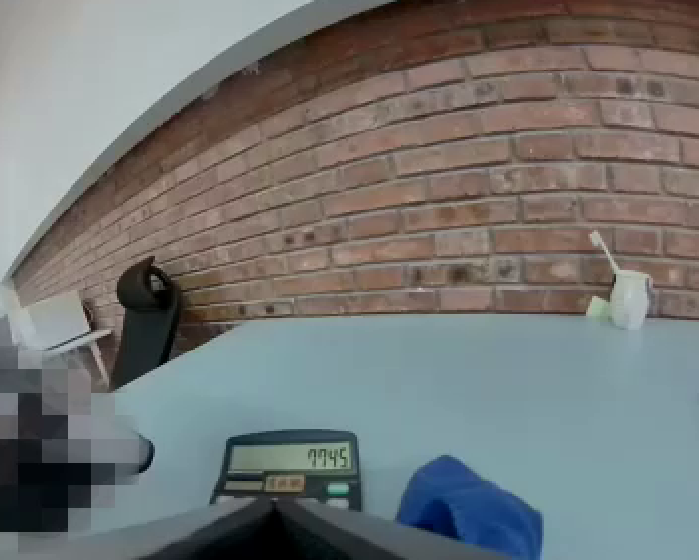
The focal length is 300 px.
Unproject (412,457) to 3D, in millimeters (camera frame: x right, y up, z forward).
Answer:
(68, -168, 262)

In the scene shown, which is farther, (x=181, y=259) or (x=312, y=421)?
(x=181, y=259)

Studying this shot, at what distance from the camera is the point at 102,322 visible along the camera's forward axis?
1.327m

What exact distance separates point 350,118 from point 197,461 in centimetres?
73.7

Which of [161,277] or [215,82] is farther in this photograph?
[161,277]

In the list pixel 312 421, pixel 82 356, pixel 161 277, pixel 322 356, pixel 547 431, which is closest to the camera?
pixel 547 431

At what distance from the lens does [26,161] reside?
1113 mm

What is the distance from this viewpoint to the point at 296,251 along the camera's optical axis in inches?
31.54

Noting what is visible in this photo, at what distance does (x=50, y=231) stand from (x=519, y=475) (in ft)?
7.955

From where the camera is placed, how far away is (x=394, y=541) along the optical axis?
0.207 feet

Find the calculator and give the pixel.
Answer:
(288, 465)

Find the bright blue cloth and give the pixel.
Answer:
(475, 507)

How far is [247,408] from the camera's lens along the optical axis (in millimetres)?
377

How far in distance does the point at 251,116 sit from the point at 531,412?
88.2 cm

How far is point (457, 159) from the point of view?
0.633 metres

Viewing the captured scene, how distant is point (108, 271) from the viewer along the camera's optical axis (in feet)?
3.886

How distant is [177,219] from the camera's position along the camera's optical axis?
0.940 meters

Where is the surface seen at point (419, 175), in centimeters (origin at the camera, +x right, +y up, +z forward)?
(15.3, 22.4, 66.5)

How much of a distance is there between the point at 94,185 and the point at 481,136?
150.4 cm
